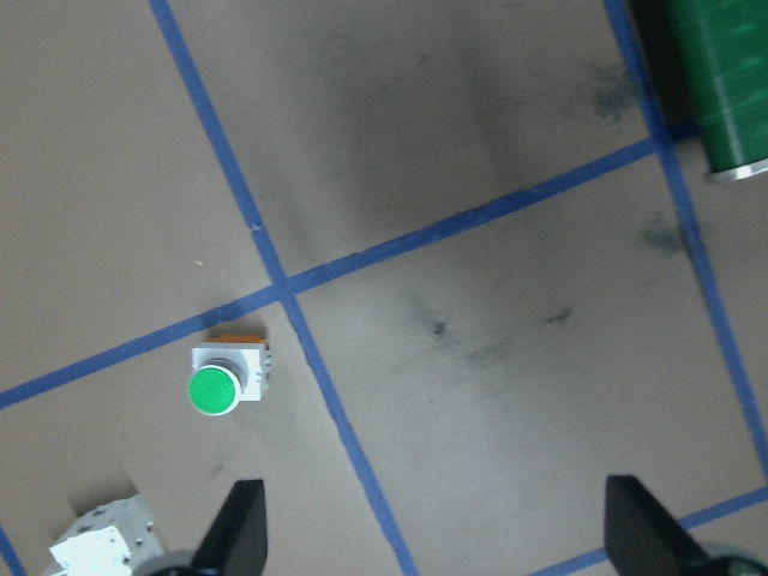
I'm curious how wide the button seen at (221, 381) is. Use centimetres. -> 2.8 cm
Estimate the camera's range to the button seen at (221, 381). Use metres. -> 0.307 m
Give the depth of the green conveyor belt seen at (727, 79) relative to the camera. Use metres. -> 0.257 m
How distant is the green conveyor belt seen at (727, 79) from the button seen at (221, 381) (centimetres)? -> 29.5 cm
